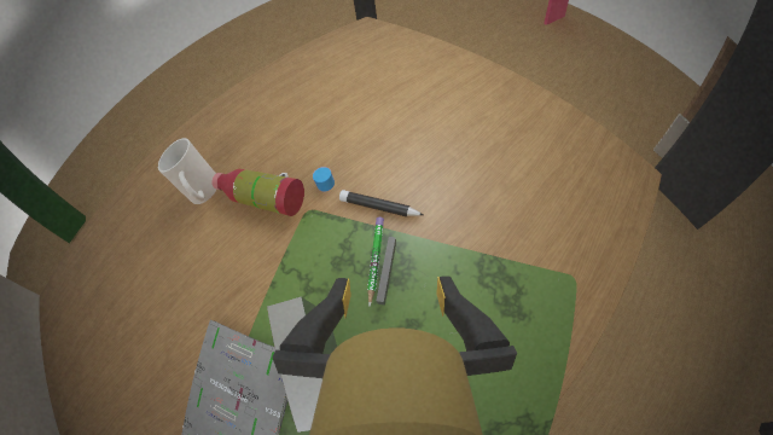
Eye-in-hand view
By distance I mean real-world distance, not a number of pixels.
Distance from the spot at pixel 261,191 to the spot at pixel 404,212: 21 centimeters
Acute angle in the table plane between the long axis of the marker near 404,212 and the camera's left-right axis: 19 deg
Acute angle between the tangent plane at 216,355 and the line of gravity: 90 deg
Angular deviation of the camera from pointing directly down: 29 deg
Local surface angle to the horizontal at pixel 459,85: 0 deg
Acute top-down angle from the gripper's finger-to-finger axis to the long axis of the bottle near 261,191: 17 deg
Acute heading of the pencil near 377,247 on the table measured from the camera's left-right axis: 84 deg
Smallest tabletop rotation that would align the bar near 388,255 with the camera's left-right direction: 80 deg
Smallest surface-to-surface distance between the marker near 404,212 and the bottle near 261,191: 6 centimeters
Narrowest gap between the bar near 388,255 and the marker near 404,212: 4 centimeters
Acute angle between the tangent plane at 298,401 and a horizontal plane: 0 deg
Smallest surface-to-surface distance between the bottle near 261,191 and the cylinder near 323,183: 2 centimeters
